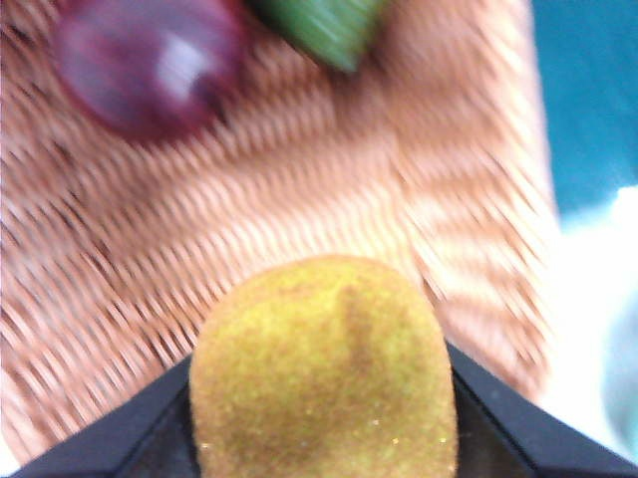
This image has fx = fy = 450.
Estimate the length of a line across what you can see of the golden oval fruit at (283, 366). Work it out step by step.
True size ≈ 5.2 cm
Edges: (191, 366), (450, 366)
Size in pixels = 450 − 191 = 259 px
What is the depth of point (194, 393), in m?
0.090
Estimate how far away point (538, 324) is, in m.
0.157
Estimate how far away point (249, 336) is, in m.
0.085
